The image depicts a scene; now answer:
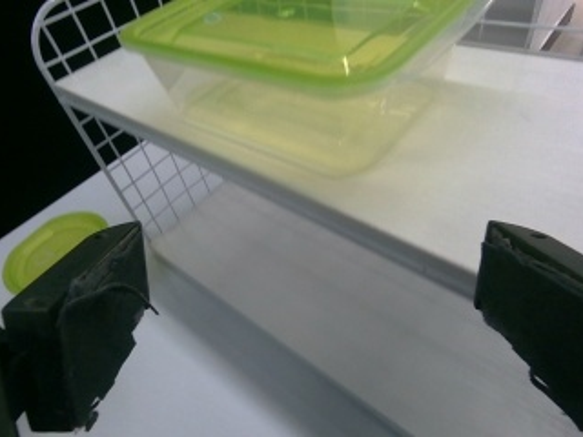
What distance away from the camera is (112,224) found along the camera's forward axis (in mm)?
480

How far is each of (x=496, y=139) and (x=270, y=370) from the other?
243mm

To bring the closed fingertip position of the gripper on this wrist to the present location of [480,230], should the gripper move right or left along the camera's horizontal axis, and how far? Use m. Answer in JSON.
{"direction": "right", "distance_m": 0.060}

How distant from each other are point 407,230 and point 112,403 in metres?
0.304

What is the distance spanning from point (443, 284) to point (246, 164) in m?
0.099

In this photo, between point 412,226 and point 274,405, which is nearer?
point 412,226

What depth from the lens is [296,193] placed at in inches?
6.54

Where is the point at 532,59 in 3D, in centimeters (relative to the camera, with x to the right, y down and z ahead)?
(12.5, -8.2, 20.7)

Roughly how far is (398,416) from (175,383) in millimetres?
179

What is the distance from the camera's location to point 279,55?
0.474ft

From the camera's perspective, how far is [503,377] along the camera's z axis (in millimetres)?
277

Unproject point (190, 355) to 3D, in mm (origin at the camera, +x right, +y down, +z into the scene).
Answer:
(-89, 120, 343)

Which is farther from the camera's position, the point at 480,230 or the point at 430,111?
the point at 430,111

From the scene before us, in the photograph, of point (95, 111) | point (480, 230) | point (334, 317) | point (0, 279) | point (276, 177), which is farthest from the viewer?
point (0, 279)

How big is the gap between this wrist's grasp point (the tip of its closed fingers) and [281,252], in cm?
27.5

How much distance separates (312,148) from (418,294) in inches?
7.97

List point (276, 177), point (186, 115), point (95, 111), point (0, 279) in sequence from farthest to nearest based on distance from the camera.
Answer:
point (0, 279), point (95, 111), point (186, 115), point (276, 177)

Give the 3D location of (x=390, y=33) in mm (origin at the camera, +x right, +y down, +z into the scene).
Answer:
(36, -67, 145)

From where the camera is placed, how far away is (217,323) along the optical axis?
361mm

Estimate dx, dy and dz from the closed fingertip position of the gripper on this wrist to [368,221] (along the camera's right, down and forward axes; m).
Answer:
(0.024, -0.005, 0.036)

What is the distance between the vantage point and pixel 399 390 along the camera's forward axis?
28.2cm

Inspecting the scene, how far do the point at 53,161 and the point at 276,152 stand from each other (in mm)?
688

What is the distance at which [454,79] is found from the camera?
0.206 m

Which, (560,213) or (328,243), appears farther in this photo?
(328,243)

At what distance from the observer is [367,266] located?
1.178ft

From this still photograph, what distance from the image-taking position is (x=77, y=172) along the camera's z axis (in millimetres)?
748

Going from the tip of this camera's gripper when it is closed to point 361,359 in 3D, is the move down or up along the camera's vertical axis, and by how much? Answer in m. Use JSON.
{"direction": "down", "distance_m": 0.100}
